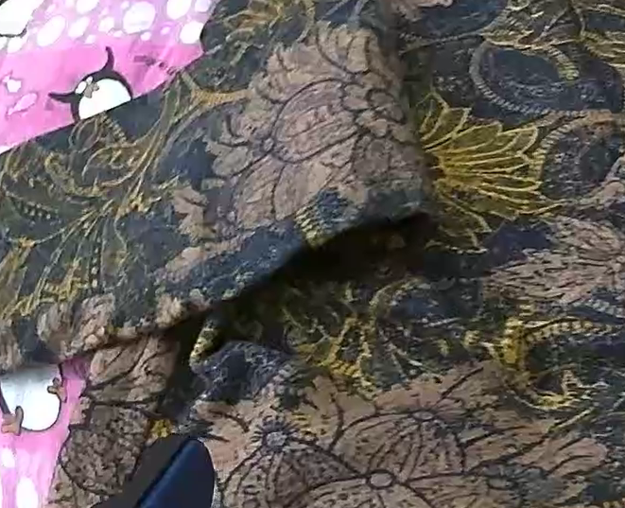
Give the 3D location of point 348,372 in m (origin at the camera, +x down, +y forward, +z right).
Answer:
(0.035, 0.170, 0.010)

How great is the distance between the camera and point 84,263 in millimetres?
202

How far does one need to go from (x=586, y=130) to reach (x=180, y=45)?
203 millimetres

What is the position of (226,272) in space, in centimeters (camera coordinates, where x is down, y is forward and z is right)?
(0.6, 17.6, -2.6)

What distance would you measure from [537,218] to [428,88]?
82 mm

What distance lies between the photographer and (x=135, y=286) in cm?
18.8

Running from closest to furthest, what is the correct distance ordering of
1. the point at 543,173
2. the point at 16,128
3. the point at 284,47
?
the point at 543,173 → the point at 284,47 → the point at 16,128

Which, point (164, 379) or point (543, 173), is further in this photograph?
point (543, 173)

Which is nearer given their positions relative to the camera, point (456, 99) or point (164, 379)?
point (164, 379)

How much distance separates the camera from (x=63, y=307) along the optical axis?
0.19 m

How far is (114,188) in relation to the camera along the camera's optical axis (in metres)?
0.23

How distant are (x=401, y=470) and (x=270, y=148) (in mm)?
115

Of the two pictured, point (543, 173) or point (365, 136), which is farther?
point (543, 173)

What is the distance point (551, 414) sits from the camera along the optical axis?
0.15 m

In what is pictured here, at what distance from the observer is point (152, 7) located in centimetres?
29.7

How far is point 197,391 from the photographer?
0.18 meters

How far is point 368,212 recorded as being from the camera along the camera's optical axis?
161 mm

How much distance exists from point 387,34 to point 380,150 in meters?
0.07

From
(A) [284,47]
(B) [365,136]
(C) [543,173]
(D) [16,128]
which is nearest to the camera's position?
(B) [365,136]

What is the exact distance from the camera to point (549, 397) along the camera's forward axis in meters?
0.15

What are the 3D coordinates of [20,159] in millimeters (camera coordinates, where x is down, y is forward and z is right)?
(-43, 244, -138)

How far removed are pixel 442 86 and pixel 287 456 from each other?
0.17m

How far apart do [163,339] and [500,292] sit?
0.355 ft
